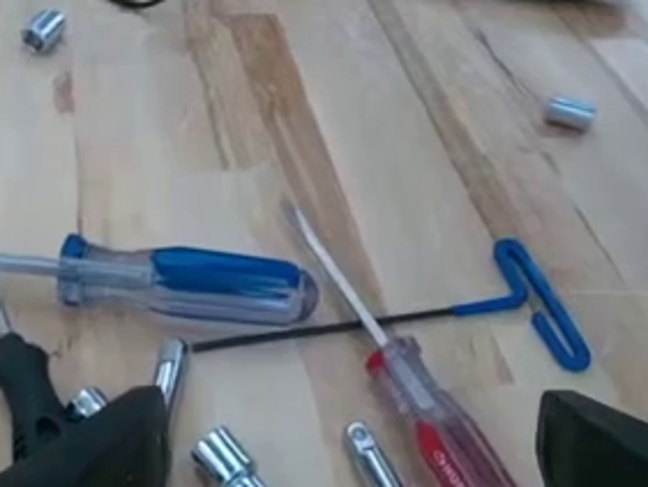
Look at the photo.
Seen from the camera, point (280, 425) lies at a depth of 29.0 cm.
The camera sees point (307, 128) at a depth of 43.3 cm.
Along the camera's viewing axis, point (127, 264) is 30.9 cm out.
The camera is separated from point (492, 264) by 37.3 cm.
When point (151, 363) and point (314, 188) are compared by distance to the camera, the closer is point (151, 363).
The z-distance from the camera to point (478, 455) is 27.0 cm.
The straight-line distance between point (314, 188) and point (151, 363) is 13.9 cm.
